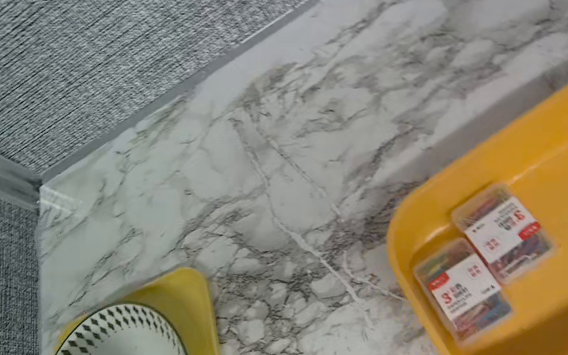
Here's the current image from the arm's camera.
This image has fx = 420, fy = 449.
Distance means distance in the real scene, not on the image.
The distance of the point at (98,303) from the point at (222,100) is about 27.4 cm.
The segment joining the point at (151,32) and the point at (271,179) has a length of 26.2 cm.
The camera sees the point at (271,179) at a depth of 46.4 cm.
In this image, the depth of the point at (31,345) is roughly 57.1 cm.
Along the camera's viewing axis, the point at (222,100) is 53.7 cm out.
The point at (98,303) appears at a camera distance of 49.5 cm.
